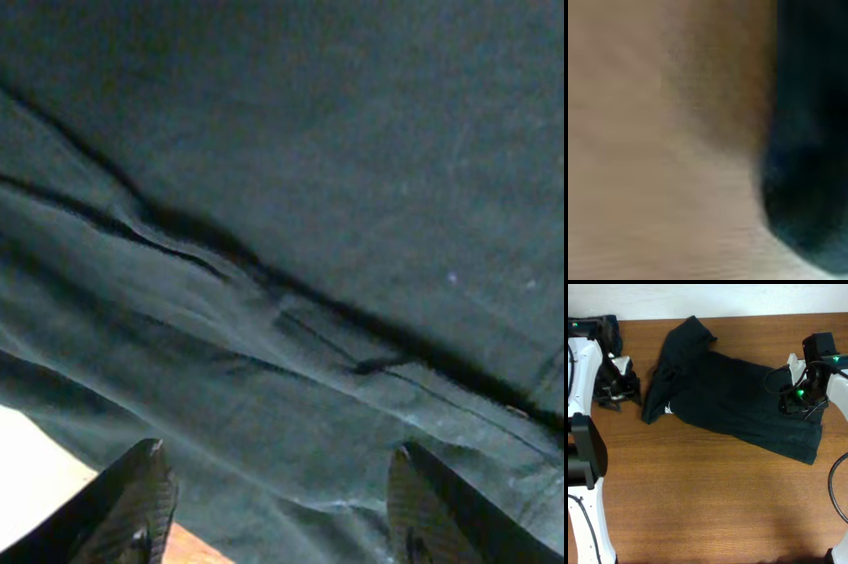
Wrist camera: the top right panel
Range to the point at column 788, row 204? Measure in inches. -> The depth is 6.2 in.
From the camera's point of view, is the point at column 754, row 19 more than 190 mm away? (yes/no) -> no
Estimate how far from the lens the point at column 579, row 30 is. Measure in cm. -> The camera is 13.3 cm from the point at column 579, row 30.
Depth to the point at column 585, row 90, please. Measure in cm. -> Somewhere near 14.0 cm.
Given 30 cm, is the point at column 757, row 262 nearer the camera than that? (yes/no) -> yes
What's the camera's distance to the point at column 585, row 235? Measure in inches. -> About 6.3 in from the camera.
